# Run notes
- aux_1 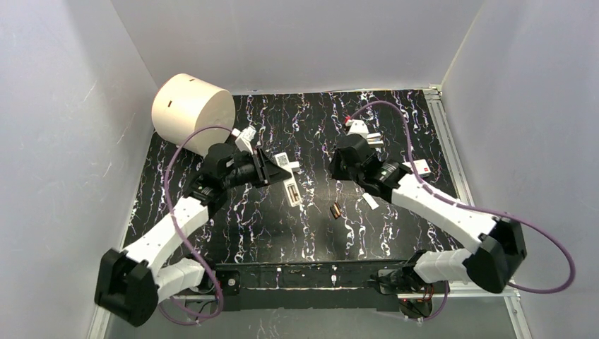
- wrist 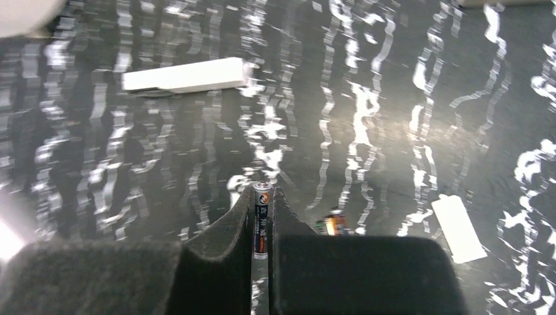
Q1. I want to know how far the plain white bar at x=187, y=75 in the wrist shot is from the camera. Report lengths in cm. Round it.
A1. 33 cm.

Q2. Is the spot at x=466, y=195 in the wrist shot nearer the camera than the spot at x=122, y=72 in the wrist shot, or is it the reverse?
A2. The spot at x=466, y=195 in the wrist shot.

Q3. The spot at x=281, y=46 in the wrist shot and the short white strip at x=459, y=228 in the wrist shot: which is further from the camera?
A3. The spot at x=281, y=46 in the wrist shot.

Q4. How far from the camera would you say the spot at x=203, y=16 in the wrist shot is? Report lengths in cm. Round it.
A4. 35 cm.

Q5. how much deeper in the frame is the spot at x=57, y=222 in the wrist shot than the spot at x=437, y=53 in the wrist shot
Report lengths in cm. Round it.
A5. 14 cm.

